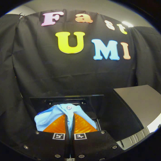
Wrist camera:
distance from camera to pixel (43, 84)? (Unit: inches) 28.3 in
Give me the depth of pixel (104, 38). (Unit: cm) 75.6 cm
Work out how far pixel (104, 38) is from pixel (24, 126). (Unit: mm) 1530 mm
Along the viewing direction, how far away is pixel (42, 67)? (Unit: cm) 67.3 cm
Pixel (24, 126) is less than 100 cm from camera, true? yep
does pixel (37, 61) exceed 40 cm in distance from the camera yep
